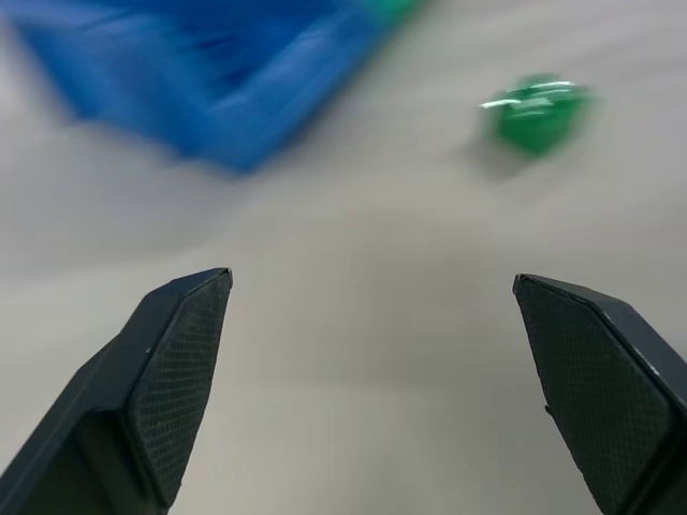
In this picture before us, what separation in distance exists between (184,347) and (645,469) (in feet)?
0.241

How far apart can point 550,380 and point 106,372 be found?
3.15 inches

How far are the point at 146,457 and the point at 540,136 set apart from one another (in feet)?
0.617

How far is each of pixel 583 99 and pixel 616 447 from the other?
17.6 centimetres

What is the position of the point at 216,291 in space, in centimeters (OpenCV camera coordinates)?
(-2.7, 0.7, 9.1)

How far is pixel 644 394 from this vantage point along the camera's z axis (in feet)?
0.199

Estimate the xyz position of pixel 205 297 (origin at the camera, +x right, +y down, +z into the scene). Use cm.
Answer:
(-2.7, 0.8, 8.4)

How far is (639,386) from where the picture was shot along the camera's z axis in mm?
62

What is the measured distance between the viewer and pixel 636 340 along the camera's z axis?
0.066 meters

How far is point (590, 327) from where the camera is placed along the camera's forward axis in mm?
73

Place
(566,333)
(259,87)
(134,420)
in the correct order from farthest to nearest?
1. (259,87)
2. (566,333)
3. (134,420)

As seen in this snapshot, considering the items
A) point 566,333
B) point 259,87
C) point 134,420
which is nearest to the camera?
point 134,420

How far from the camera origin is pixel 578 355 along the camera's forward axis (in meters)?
0.076

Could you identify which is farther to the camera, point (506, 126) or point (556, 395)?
point (506, 126)

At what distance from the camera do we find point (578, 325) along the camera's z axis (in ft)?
0.250

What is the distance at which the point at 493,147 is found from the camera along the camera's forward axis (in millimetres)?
188

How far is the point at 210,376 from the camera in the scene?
0.088 meters

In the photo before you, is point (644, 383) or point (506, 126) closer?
point (644, 383)

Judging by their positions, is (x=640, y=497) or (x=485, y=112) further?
(x=485, y=112)

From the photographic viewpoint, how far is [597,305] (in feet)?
0.242

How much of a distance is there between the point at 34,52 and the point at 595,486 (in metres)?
0.320

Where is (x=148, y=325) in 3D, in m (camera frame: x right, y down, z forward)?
(-0.031, 0.011, 0.067)
